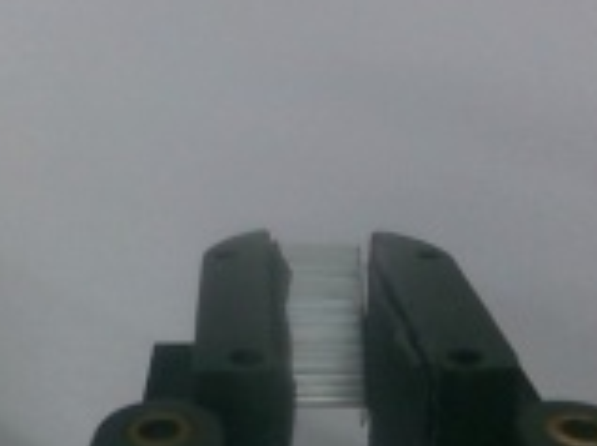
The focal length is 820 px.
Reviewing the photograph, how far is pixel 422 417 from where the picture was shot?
0.076 m

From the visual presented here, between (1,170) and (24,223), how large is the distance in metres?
0.017

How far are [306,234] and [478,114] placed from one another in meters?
0.049

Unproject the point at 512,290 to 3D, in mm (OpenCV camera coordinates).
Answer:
(40, 13, 157)

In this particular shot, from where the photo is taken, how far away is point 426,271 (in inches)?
3.65

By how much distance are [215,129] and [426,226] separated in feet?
0.173

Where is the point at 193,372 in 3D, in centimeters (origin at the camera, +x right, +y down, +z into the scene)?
(-1.0, 1.4, 7.4)

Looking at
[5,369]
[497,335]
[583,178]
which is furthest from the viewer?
[583,178]

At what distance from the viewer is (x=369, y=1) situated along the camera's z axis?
0.679ft

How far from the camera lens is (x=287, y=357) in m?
0.078

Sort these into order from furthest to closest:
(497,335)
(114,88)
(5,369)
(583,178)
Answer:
(114,88) > (583,178) > (5,369) > (497,335)

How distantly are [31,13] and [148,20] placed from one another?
3.2cm

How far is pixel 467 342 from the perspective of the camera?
78 mm

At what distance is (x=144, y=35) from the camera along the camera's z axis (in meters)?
0.204

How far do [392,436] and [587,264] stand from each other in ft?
0.292

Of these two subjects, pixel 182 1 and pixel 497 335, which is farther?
pixel 182 1

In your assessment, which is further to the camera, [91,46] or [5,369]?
[91,46]

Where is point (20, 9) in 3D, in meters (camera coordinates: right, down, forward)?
(-0.074, -0.057, 0.213)

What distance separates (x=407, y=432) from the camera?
79 millimetres

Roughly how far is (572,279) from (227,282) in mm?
90

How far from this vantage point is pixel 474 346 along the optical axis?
3.05 inches

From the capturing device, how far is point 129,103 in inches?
7.51

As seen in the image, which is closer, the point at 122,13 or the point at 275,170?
the point at 275,170
